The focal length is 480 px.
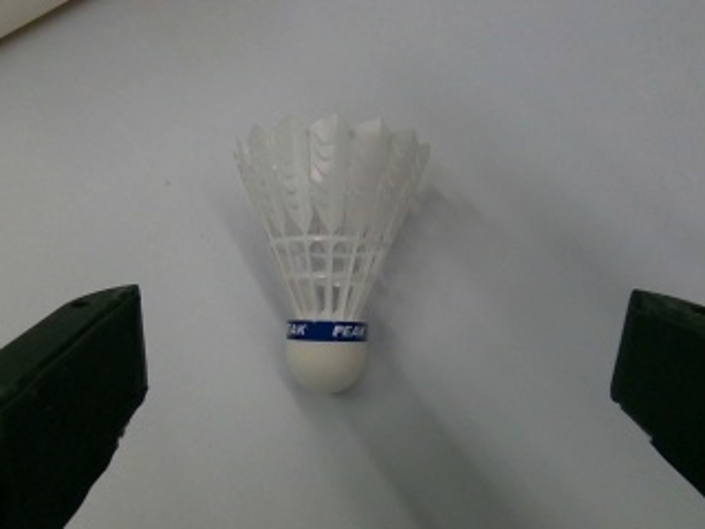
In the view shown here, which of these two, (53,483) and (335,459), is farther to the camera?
(335,459)

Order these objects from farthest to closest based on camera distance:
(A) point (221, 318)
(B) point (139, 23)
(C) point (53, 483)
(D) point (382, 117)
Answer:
(B) point (139, 23) > (D) point (382, 117) > (A) point (221, 318) > (C) point (53, 483)

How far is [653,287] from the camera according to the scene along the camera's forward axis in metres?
0.167

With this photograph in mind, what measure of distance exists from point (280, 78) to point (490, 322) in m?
0.138

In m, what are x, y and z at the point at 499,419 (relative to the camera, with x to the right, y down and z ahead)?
(0.046, 0.049, 0.154)

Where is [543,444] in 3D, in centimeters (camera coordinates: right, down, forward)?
(5.9, 5.6, 15.0)

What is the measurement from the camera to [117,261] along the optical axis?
183 millimetres

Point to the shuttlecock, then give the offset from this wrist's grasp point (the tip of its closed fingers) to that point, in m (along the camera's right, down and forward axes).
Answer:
(331,265), offset (-0.010, -0.006, 0.027)

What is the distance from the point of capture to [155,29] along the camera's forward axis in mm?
229

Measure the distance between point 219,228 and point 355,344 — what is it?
7.8cm

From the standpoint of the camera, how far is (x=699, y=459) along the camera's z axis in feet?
0.254

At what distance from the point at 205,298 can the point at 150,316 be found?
0.021 metres

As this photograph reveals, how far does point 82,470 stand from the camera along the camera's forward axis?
0.065 m

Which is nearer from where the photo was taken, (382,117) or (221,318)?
(221,318)

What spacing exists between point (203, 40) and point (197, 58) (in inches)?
0.42

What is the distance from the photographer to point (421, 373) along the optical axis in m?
0.160

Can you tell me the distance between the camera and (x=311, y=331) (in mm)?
142

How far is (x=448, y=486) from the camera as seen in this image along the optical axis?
0.483ft
